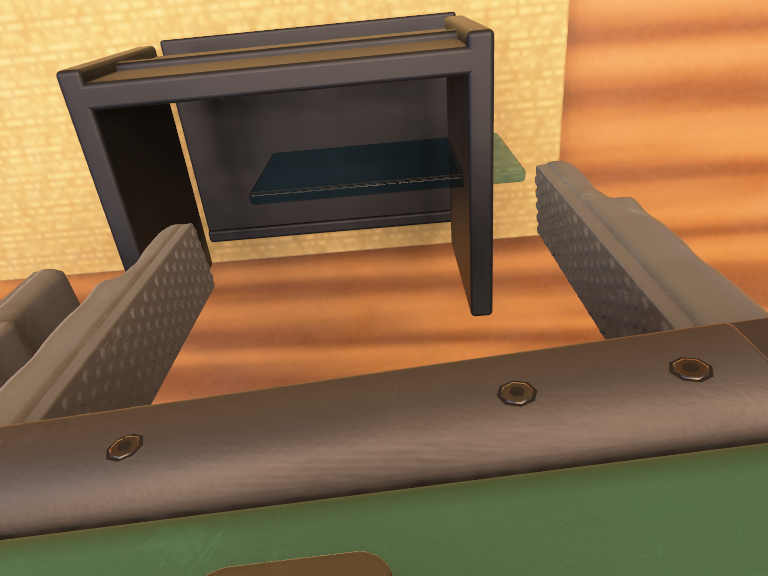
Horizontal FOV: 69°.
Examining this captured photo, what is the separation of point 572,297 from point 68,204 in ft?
1.104

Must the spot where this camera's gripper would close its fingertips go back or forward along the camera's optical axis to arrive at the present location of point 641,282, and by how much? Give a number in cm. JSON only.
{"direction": "back", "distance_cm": 7.8}

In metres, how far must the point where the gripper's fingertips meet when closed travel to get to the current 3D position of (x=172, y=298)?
0.064

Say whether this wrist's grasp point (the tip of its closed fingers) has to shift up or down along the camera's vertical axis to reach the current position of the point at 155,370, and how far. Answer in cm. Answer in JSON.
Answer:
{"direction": "down", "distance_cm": 4.1}

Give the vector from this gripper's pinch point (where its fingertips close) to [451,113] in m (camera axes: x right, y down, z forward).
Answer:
(0.038, -0.064, 0.084)

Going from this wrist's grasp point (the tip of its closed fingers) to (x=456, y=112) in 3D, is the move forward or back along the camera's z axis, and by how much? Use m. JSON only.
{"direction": "forward", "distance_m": 0.064}

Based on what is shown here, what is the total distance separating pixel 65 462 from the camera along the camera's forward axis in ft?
0.236

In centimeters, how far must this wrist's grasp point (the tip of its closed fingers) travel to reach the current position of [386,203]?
16.6

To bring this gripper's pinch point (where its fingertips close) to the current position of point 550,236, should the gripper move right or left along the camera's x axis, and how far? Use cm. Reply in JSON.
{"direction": "right", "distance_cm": 5.5}

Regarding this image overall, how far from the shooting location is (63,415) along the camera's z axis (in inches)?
4.21

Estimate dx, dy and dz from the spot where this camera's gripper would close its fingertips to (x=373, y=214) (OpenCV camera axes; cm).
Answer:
(-0.1, -2.6, 16.6)

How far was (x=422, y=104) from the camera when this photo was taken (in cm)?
31.9

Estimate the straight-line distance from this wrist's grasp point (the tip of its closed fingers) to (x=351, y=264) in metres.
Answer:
0.197

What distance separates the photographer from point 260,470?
0.065 metres

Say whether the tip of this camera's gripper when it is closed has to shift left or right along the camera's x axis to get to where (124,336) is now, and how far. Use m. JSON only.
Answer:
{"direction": "left", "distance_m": 0.055}

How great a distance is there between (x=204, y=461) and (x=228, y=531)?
1.3 cm

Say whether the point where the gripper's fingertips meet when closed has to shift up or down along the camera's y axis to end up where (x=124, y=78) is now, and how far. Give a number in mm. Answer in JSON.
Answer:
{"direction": "up", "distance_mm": 58}

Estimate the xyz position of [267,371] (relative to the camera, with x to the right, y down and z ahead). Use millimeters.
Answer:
(-88, 63, 424)

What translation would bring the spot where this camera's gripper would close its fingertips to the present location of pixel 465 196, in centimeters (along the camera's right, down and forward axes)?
(4.1, -2.0, 5.6)

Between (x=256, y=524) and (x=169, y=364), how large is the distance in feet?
0.339
